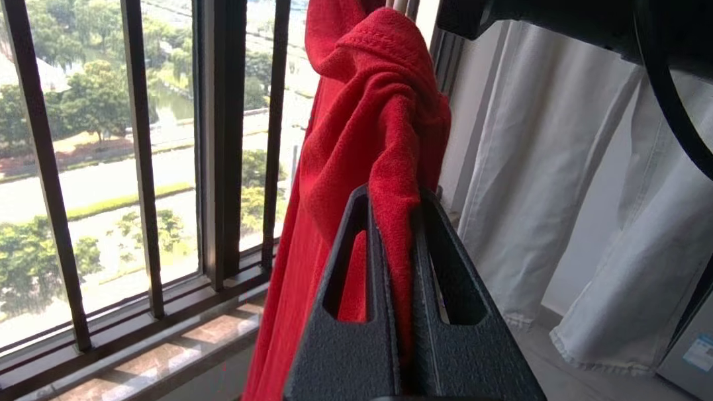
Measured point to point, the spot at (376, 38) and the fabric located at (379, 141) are 4.3 centimeters apart.
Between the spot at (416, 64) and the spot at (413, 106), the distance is 1.8 centimeters.
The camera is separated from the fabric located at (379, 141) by 15.3 centimeters.
